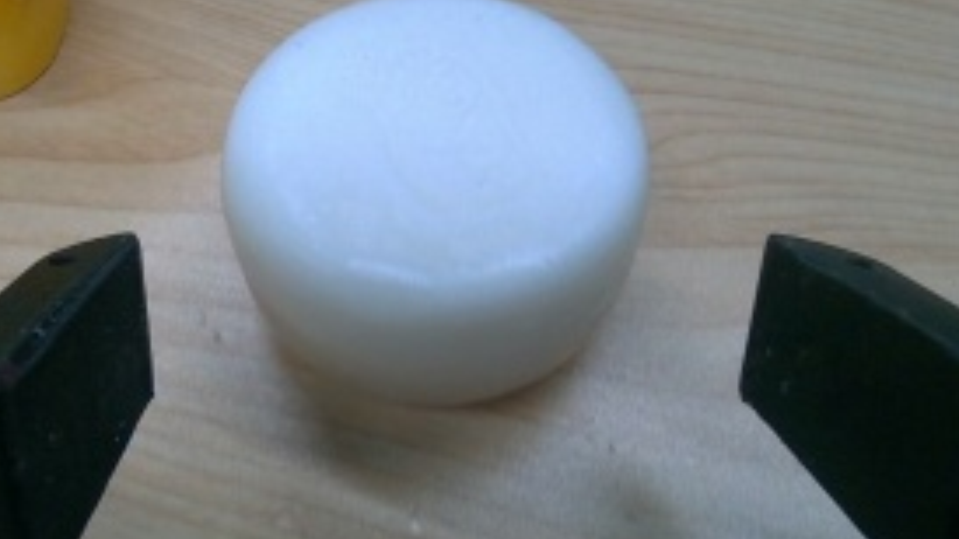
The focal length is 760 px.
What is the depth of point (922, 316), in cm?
7.2
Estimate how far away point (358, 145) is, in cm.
11.0
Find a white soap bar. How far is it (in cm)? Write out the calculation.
Location: (439, 148)
Opposite edges: (225, 197), (645, 197)
Size in the image = 645 - 225 = 420 px
Actual size ≈ 6.0 cm
Distance = focal length · actual size / size in the image = 760 · 6.0 / 420 = 10.9 cm
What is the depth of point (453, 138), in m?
0.11
